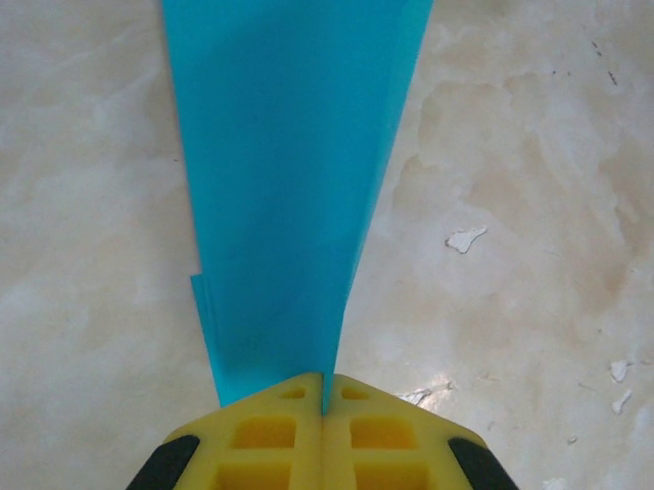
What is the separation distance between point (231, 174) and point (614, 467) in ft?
0.486

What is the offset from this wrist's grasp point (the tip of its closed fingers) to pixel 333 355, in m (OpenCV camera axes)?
(0.003, -0.006, 0.011)

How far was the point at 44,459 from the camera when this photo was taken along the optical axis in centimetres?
8.2

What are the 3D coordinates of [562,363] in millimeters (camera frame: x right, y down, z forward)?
(78, 37, 129)

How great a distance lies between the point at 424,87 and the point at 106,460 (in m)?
0.138

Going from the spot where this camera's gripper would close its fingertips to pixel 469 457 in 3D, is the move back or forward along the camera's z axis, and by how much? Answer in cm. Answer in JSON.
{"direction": "back", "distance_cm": 3.6}

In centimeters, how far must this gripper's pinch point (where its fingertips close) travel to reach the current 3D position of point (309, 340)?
1.5

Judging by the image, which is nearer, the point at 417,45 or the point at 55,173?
the point at 55,173

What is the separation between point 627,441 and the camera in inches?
5.12

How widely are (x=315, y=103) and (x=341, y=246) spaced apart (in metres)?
0.043

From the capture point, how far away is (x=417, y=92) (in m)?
0.134

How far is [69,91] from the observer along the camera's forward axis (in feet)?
0.326

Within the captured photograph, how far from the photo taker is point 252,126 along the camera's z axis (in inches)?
4.37

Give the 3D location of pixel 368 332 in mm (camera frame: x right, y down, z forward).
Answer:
(13, 23, 110)

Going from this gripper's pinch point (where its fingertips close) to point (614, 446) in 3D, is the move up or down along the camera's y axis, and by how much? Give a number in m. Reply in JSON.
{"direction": "down", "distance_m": 0.030}

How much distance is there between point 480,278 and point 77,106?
123 mm

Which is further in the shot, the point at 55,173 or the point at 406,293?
the point at 406,293

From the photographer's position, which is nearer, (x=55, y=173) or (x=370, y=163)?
(x=55, y=173)

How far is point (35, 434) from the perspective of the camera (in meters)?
0.083

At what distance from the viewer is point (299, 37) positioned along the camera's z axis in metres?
0.122

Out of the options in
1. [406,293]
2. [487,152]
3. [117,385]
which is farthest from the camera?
[487,152]

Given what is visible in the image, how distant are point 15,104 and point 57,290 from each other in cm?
4.6

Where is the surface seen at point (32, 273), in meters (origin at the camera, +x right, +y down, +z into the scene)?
(-0.064, 0.005, 0.089)

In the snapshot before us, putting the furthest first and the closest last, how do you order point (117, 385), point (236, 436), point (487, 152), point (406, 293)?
point (487, 152) > point (406, 293) > point (117, 385) > point (236, 436)

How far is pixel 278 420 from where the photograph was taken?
7.1cm

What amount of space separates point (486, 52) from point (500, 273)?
8.4 cm

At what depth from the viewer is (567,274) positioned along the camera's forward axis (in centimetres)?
13.8
